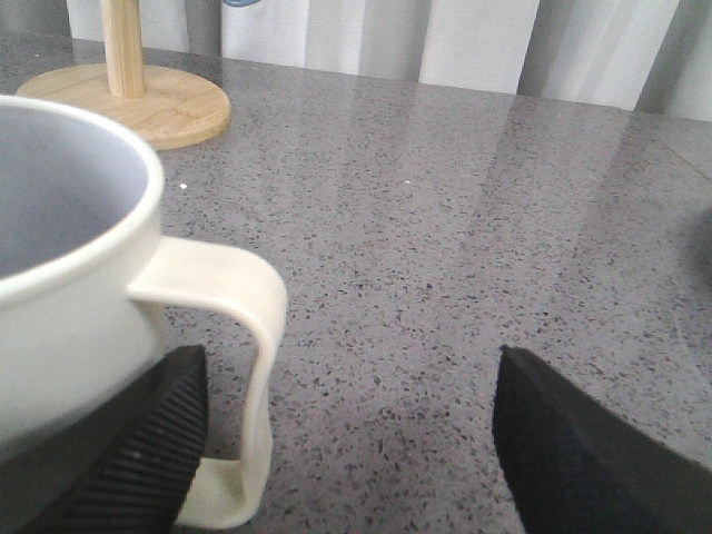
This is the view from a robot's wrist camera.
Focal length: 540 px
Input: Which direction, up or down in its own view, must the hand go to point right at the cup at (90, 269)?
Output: up
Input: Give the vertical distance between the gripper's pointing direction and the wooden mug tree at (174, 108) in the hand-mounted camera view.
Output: up by 0.04 meters
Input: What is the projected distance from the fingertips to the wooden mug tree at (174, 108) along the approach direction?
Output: about 0.27 meters
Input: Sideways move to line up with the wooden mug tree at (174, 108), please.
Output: left by 0.12 meters
